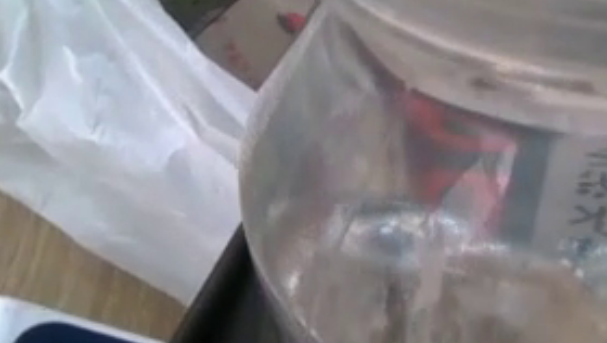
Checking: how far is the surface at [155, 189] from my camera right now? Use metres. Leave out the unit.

0.225

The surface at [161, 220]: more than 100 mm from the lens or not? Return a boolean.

True

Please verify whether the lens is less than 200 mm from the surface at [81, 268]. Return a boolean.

False

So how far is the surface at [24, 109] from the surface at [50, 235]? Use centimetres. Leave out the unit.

7.0

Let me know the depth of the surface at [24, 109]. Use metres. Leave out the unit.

0.248

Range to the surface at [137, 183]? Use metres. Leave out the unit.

0.228

